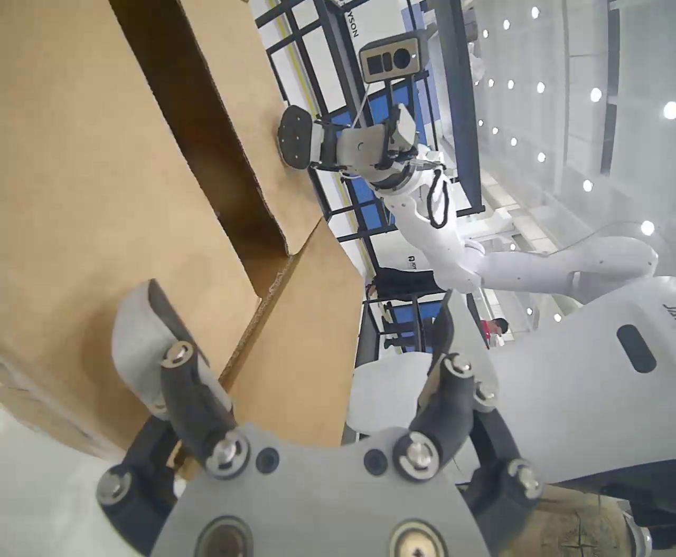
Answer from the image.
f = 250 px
[INFO] point (372,399) / point (312,60) distance (meters): 3.00
[INFO] Euclidean distance point (88,287) to point (155,399) (meters): 0.05
[INFO] distance from camera to point (372,399) (meters): 0.49
[INFO] point (573,89) depth (from camera) (meters): 3.17
[INFO] d(point (544,205), point (573,89)) (meters): 1.67
[INFO] point (544,205) camera depth (meters): 4.01
